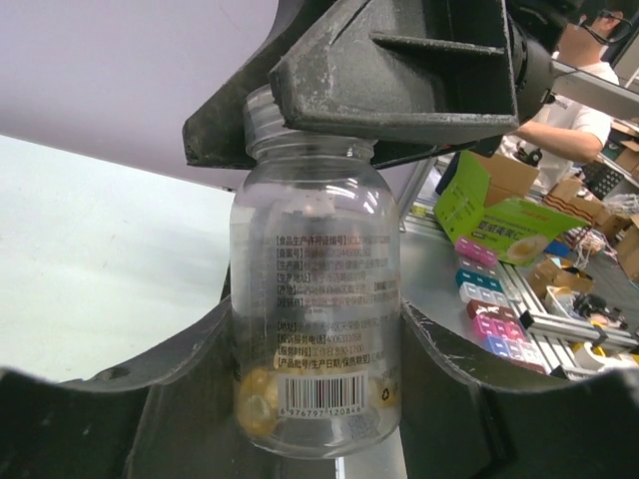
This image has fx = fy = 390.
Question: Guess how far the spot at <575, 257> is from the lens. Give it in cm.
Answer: about 298.4 cm

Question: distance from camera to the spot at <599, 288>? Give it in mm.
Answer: about 2884 mm

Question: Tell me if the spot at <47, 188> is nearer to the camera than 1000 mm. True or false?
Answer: true

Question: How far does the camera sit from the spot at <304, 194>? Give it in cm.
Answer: about 10.3 cm

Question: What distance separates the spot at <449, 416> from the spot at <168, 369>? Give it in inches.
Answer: about 2.2 in

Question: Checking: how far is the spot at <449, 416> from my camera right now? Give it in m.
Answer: about 0.076 m

